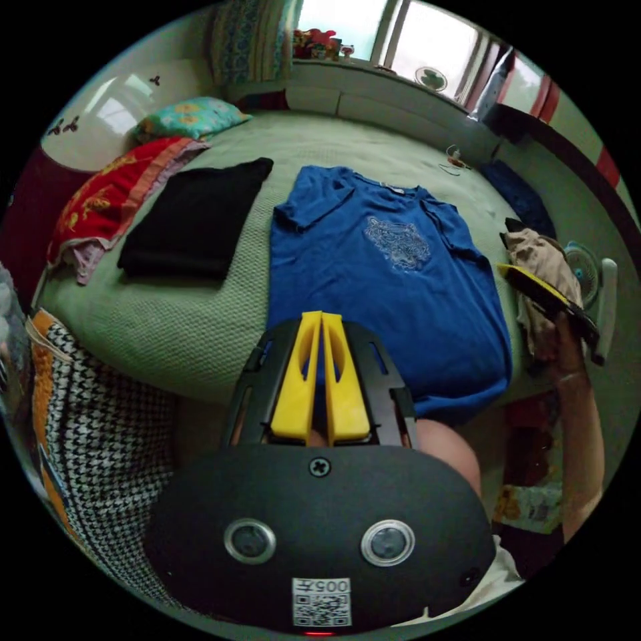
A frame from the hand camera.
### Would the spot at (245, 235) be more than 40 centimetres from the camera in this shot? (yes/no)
no

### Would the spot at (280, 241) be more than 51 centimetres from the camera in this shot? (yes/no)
no

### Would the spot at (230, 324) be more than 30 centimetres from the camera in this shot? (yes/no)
no

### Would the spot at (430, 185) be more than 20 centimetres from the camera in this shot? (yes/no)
yes

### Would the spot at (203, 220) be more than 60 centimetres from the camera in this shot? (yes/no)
no

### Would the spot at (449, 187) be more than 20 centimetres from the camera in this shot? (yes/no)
yes

